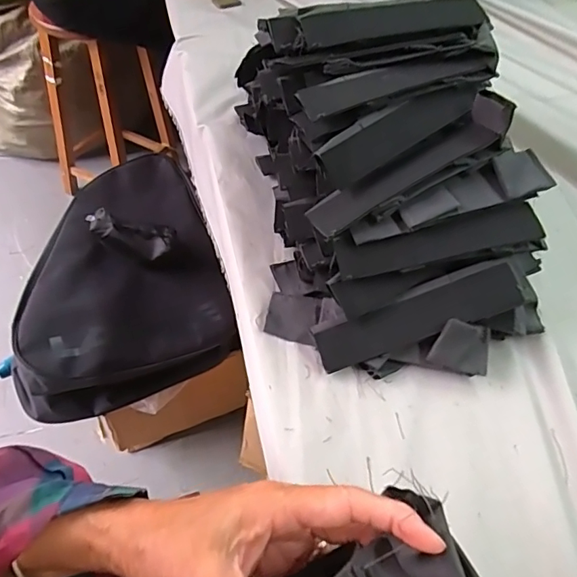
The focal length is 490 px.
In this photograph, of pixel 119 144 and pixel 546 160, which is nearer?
pixel 546 160

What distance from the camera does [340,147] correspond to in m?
0.43

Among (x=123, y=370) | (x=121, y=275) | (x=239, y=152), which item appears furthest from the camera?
(x=121, y=275)

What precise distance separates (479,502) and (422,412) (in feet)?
0.25

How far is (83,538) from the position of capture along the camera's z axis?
0.821 feet

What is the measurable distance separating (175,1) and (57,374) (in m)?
0.72

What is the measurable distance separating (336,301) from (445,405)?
0.424 ft

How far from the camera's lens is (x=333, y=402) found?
42.5 cm

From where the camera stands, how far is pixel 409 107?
1.486ft

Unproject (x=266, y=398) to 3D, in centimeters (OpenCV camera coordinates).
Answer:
(-1.9, 9.4, 42.4)

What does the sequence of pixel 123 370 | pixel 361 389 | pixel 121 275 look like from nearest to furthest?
pixel 361 389, pixel 123 370, pixel 121 275

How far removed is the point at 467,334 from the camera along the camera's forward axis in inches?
17.17

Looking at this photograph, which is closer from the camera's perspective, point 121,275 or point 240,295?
point 240,295

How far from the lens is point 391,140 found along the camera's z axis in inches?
17.47

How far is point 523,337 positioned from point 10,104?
1.64 metres

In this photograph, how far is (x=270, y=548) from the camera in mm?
269

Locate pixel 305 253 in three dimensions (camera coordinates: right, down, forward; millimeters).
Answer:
(16, -35, 483)

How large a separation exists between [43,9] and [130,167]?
46.6 cm

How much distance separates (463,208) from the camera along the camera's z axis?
44.7 centimetres

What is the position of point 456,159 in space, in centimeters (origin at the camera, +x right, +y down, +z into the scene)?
(15.0, -11.6, 43.9)

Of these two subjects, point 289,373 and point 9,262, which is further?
point 9,262

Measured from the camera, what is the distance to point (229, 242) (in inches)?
21.69

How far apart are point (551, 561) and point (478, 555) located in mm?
50
